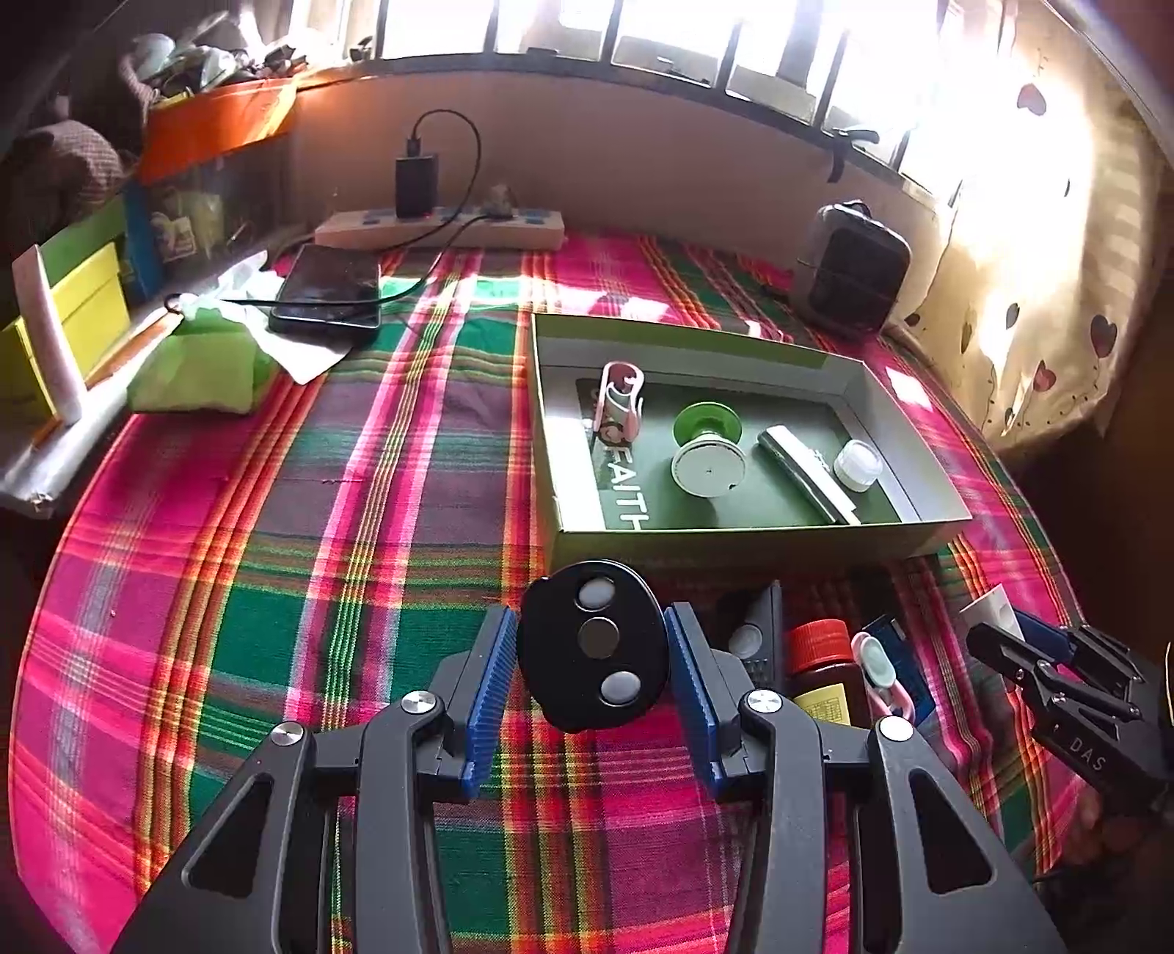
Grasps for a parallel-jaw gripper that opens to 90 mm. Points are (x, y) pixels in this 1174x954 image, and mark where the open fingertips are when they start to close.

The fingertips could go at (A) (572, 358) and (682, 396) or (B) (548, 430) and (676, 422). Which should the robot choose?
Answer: B

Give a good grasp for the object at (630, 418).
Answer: [[574, 404], [655, 418]]

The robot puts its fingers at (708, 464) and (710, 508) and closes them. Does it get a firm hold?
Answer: Yes

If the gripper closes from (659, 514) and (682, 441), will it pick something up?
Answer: Yes

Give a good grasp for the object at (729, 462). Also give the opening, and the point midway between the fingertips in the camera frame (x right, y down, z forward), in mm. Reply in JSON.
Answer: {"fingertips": [[623, 459], [770, 507]], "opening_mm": 74, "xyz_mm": [53, -7, 205]}

